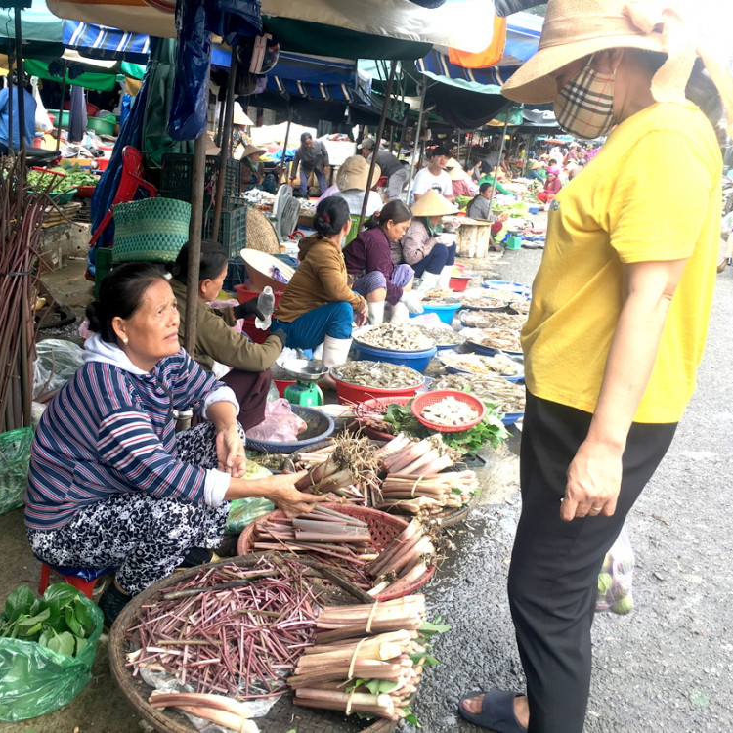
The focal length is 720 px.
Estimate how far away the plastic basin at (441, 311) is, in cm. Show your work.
Edge pixels: (423, 307), (461, 306)
Actual size ≈ 35.9 cm
Size in pixels = √((461 - 423)² + (307 - 306)²) = 38 px
Distance = focal length · actual size / size in pixels = 720 · 35.9 / 38 = 680.2 cm
